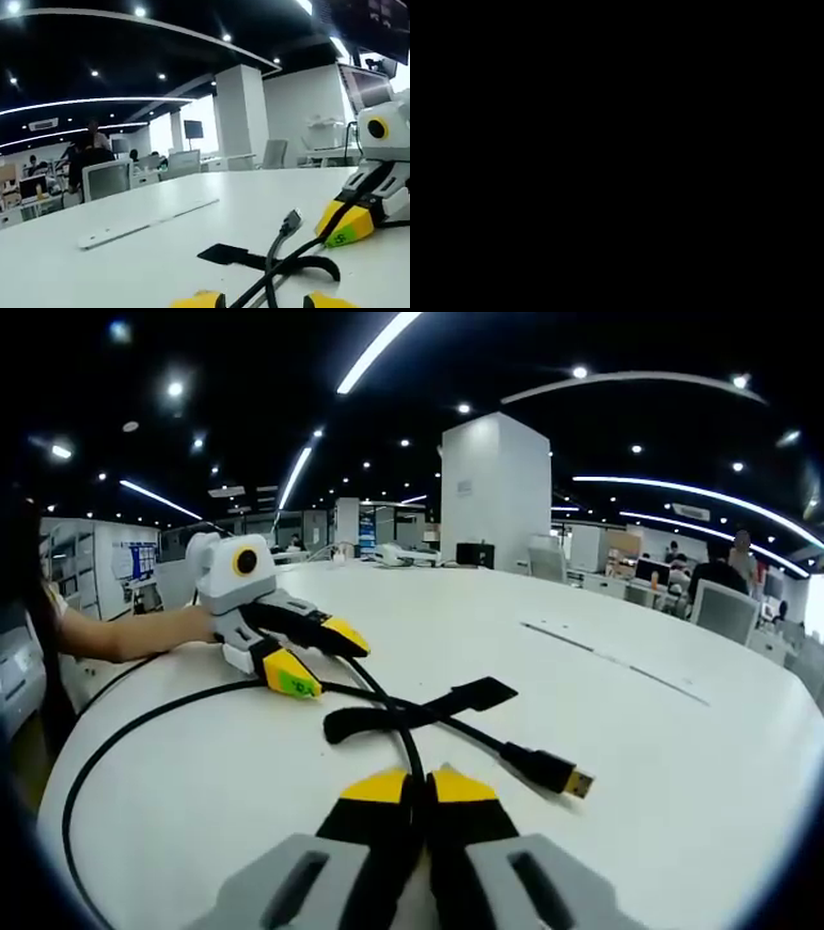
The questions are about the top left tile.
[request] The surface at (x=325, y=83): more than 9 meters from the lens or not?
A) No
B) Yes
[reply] A
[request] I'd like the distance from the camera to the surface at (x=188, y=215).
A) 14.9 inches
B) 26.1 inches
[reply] A
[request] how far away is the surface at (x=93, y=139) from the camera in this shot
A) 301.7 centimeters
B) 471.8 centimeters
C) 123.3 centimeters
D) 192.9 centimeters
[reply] D
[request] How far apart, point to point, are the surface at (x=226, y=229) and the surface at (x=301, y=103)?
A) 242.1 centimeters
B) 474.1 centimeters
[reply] B
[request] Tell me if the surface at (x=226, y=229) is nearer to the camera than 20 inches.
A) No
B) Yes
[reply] B
